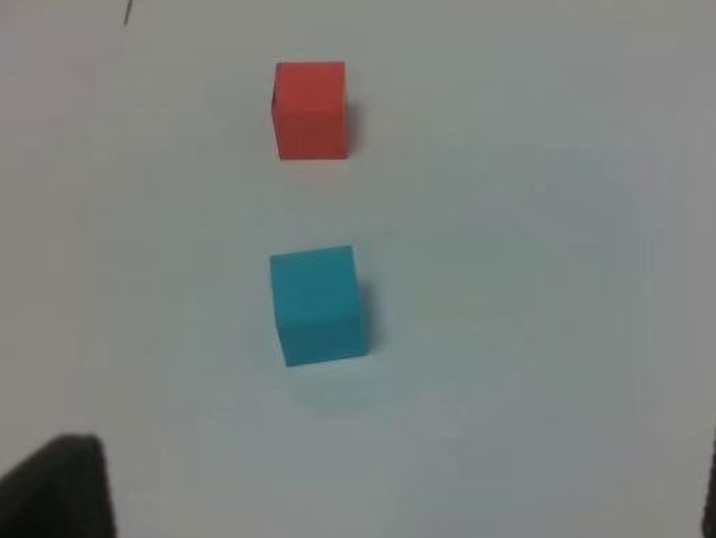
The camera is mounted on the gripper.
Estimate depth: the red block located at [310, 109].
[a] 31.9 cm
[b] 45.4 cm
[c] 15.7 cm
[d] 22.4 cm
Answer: b
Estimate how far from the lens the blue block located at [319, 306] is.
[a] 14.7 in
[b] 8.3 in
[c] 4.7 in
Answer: a
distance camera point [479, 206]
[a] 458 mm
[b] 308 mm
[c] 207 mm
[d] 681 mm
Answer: a
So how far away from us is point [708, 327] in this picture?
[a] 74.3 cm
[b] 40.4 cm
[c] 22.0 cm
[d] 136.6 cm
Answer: b
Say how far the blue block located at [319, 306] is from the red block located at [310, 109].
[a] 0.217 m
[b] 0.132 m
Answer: b
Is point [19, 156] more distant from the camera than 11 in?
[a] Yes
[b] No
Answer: a
